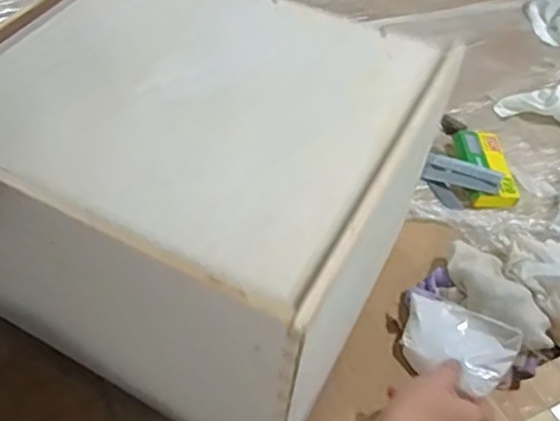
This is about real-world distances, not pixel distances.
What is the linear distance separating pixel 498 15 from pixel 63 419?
0.997 metres

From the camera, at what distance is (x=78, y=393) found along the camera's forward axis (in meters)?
0.607

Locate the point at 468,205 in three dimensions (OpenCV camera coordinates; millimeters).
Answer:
(246, -6, 816)

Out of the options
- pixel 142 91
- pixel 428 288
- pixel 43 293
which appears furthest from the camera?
pixel 428 288

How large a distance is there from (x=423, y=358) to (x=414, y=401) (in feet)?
0.413

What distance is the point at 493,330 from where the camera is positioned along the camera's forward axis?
664 mm

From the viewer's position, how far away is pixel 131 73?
51.6cm

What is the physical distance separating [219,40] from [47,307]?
1.027ft

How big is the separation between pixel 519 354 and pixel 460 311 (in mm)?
72

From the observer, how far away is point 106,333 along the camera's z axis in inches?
22.97

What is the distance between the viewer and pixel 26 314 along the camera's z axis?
0.591m

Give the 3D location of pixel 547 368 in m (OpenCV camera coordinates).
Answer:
(0.291, 0.174, 0.687)

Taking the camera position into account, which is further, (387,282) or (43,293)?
(387,282)

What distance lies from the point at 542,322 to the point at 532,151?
1.096 feet

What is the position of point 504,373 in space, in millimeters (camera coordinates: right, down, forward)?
(232, 171, 650)

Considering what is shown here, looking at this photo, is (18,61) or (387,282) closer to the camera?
(18,61)

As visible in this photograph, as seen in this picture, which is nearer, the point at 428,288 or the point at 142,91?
the point at 142,91

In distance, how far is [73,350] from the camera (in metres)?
0.599

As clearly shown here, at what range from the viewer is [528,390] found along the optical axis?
2.204ft

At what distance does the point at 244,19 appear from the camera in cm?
57.3

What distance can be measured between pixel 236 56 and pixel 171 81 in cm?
6.6

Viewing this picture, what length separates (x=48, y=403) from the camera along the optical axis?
1.966 feet

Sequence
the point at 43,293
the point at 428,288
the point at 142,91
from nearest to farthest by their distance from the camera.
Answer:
the point at 142,91 < the point at 43,293 < the point at 428,288
